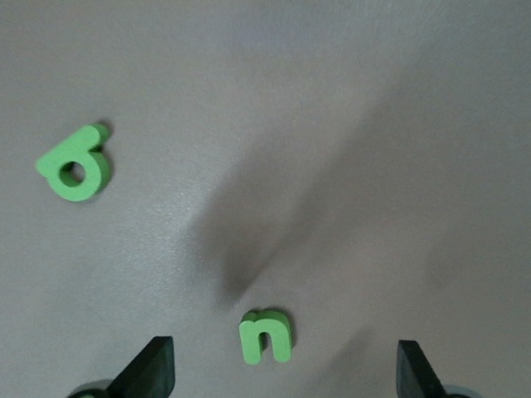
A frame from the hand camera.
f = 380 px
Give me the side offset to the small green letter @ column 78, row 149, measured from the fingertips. 0.087m left to line up with the small green letter @ column 78, row 149.
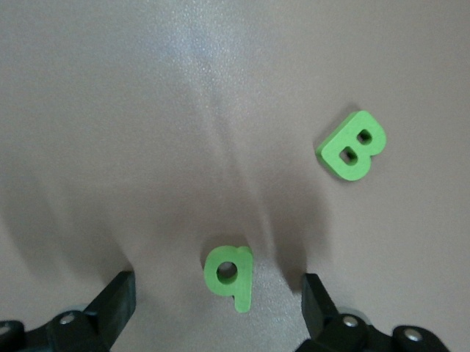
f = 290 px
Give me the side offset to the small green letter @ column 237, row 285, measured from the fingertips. 0.010m right to line up with the small green letter @ column 237, row 285.
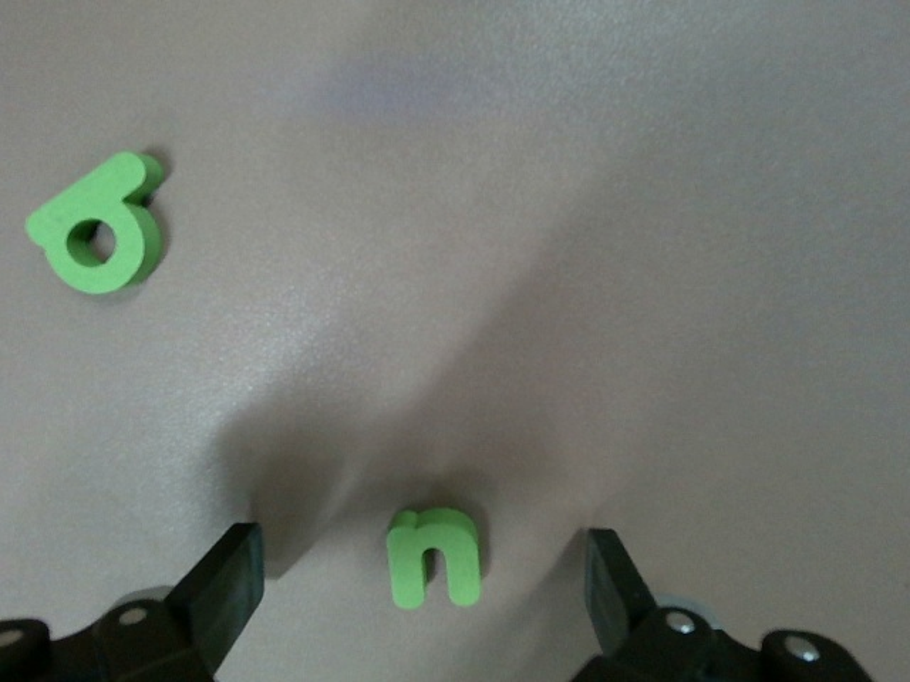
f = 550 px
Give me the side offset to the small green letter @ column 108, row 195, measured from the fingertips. 0.070m left to line up with the small green letter @ column 108, row 195.
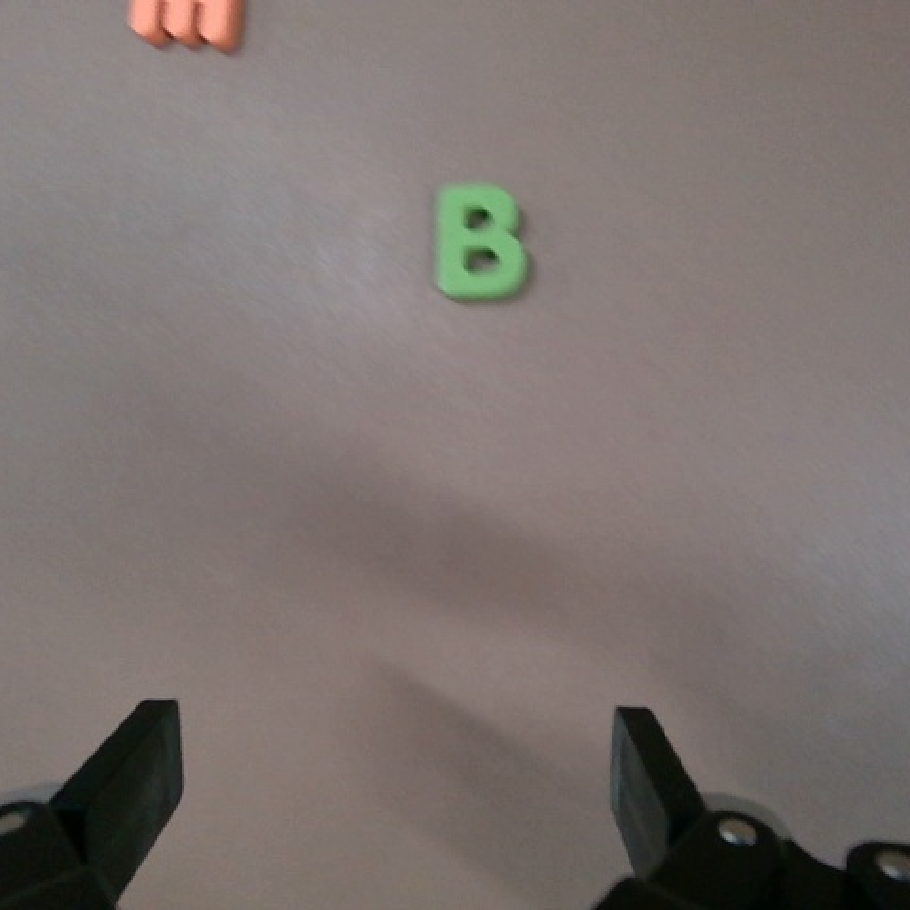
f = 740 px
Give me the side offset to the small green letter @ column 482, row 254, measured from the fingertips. 0.021m right to line up with the small green letter @ column 482, row 254.
